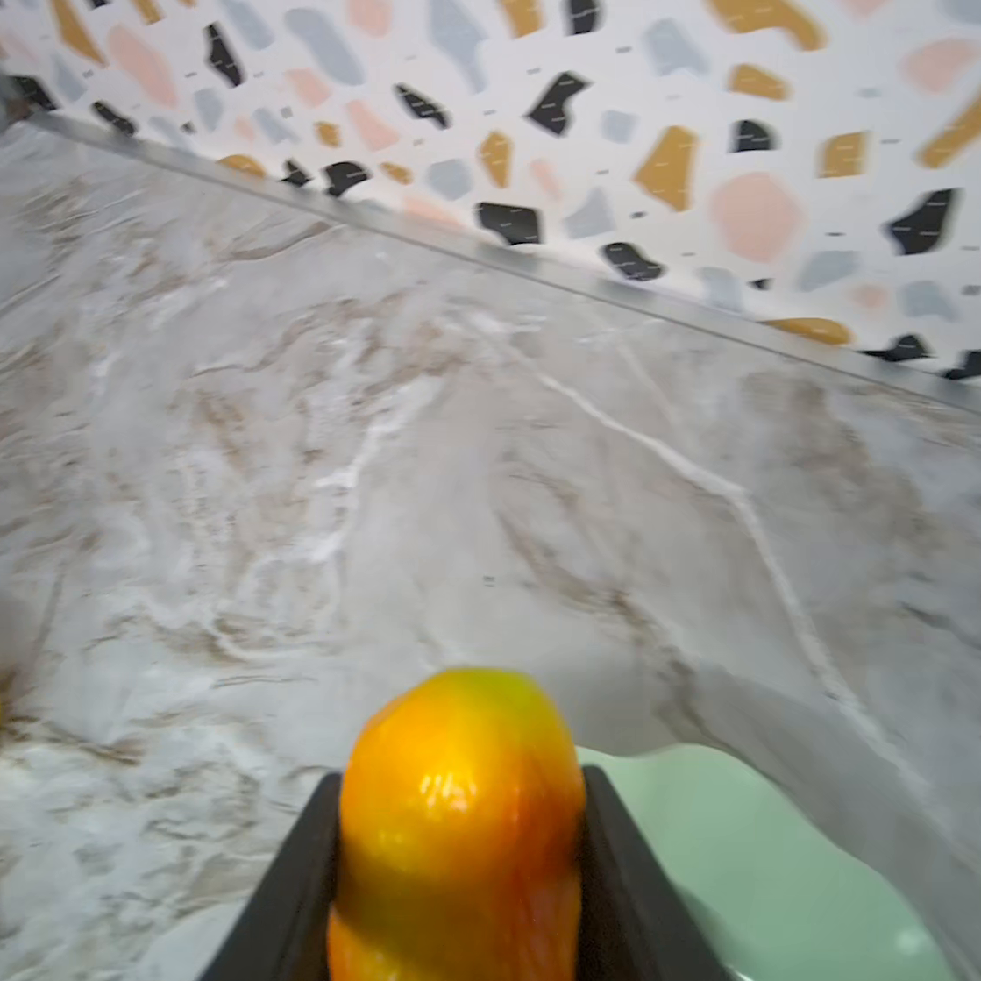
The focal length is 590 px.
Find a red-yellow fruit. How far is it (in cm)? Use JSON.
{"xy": [453, 915], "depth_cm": 7.4}
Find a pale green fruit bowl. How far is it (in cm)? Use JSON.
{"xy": [804, 922], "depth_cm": 23.7}
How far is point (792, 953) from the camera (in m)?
0.242
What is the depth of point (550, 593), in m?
0.335
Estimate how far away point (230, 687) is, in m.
0.318
